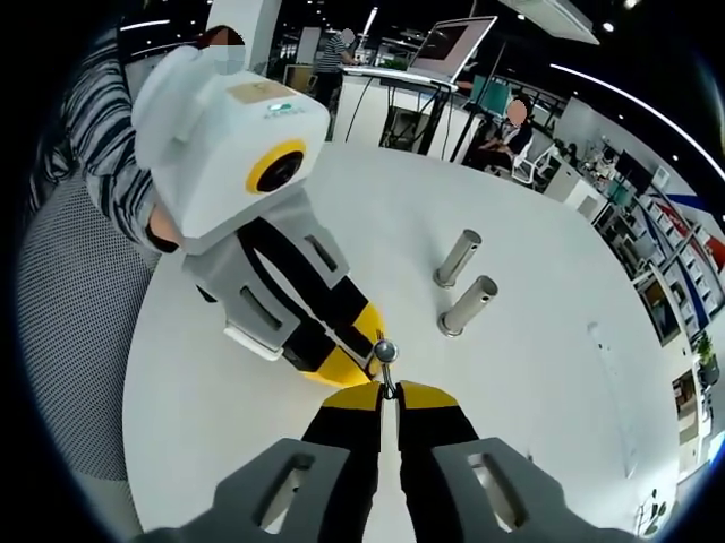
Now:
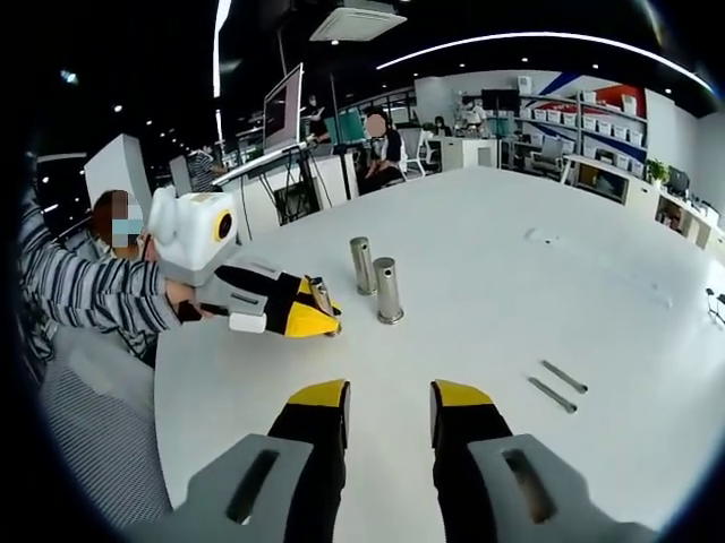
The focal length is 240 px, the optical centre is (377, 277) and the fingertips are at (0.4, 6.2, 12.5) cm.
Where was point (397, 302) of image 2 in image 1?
[466, 321]
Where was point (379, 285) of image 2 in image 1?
[466, 298]
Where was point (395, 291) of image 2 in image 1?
[474, 313]
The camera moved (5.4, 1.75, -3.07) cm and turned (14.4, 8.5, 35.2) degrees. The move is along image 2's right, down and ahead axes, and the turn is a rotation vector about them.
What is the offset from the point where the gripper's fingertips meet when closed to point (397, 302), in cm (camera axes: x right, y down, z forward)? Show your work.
In image 1: (466, 321)
Lens distortion: too large to triangulate
Depth by eye ≈ 22.5 cm
Right of the camera = (x − centre x) × depth / focal length = (397 − 377) × 22.5 / 240 = 1.9 cm
Down from the camera = (y − centre y) × depth / focal length = (302 − 277) × 22.5 / 240 = 2.3 cm
Offset = (right, down, depth) − fingertips = (1.9, 2.3, 22.5) − (0.4, 6.2, 12.5) = (1.5, -3.9, 10.0) cm
Would the fingertips close on that exact spot? no
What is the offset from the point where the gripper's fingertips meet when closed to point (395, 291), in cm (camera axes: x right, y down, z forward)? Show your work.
In image 1: (474, 313)
Lens distortion: too large to triangulate
Depth by eye ≈ 21.7 cm
Right of the camera = (x − centre x) × depth / focal length = (395 − 377) × 21.7 / 240 = 1.6 cm
Down from the camera = (y − centre y) × depth / focal length = (291 − 277) × 21.7 / 240 = 1.3 cm
Offset = (right, down, depth) − fingertips = (1.6, 1.3, 21.7) − (0.4, 6.2, 12.5) = (1.2, -4.9, 9.2) cm
Would the fingertips close on that exact spot? no
